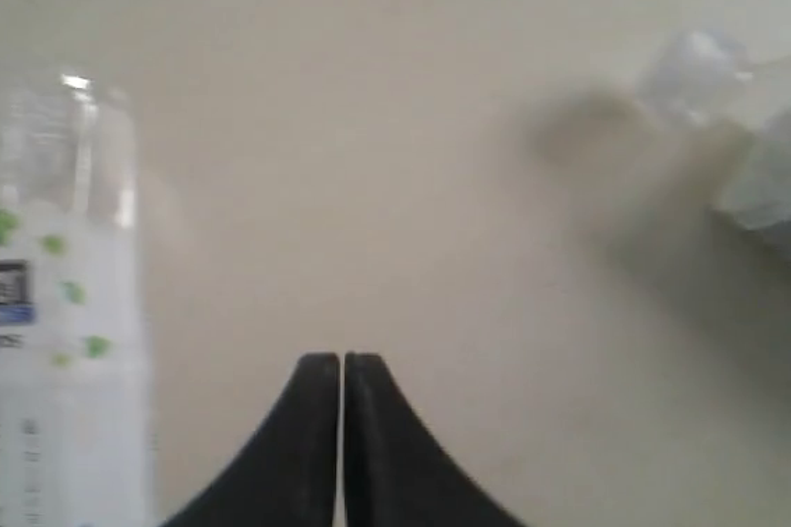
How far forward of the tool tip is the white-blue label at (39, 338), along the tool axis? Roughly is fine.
0.08m
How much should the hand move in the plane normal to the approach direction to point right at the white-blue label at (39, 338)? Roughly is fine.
left: 0.09m, then down: 0.03m
